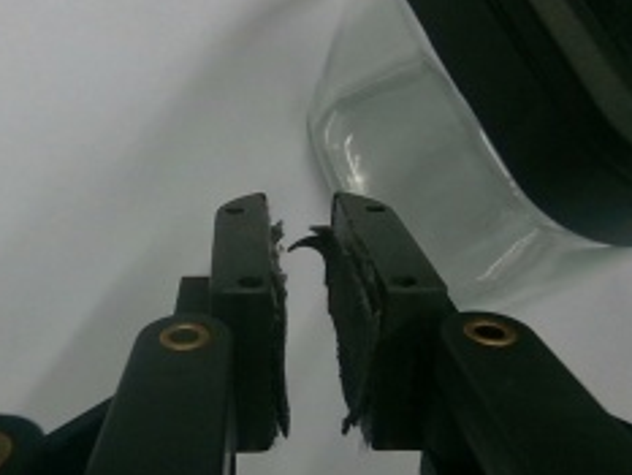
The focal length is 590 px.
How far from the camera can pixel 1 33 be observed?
6.05 inches

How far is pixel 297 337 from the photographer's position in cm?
14.2

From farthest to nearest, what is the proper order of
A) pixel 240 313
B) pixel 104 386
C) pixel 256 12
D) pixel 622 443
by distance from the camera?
pixel 256 12, pixel 104 386, pixel 240 313, pixel 622 443

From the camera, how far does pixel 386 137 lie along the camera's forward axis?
163mm

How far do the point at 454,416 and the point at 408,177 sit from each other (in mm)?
90

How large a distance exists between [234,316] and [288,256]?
63mm

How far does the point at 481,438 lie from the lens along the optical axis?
0.07 meters

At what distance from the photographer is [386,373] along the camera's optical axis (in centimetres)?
8.3

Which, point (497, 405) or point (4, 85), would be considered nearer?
point (497, 405)

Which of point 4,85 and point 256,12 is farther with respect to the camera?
point 256,12

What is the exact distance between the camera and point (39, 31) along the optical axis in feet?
0.51

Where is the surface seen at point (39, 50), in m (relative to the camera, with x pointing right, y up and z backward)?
(-0.075, 0.051, -0.154)

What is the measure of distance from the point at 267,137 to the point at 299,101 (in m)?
0.01

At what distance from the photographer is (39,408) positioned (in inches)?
4.91

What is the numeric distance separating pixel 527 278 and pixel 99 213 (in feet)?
0.36

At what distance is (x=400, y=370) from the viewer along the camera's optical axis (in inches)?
3.27

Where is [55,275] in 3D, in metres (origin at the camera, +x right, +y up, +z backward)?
(-0.062, -0.009, -0.135)
